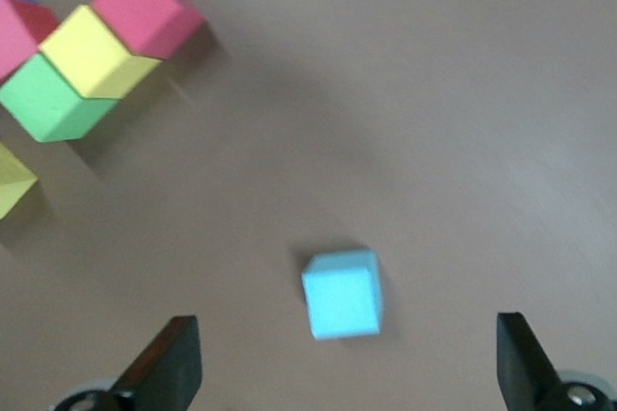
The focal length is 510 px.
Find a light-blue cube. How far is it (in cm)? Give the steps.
Pixel: (341, 292)
Endpoints: (306, 298), (381, 289)
Size in pixels = √((381 - 306)² + (298 - 289)²) = 76 px
Physical size ≈ 6.9 cm
Depth = focal length · physical size / size in pixels = 510 · 6.9 / 76 = 46.3 cm
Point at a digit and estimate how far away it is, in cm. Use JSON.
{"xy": [171, 376], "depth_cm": 13.1}
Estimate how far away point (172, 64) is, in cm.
51.3
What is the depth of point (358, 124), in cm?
50.5
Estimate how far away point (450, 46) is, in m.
0.494
